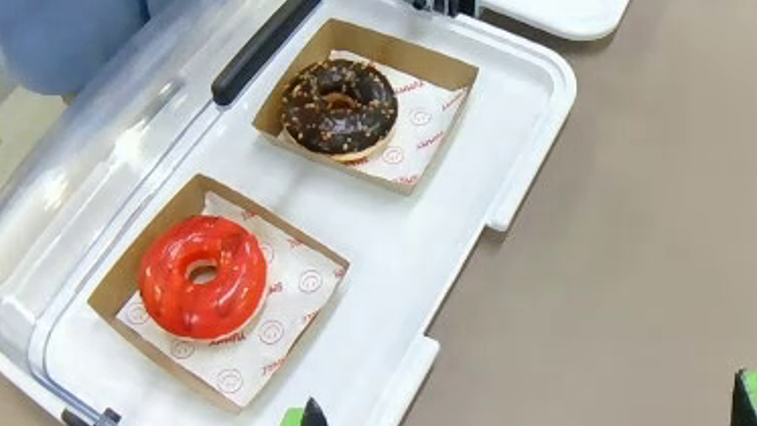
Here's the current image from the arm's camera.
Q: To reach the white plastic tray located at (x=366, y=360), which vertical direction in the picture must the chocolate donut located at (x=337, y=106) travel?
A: Down.
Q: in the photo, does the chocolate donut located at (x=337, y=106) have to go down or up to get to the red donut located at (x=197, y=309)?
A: Down.
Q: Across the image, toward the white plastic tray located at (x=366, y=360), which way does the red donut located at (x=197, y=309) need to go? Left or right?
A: Right.
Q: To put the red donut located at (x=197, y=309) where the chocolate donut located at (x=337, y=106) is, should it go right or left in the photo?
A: Right.
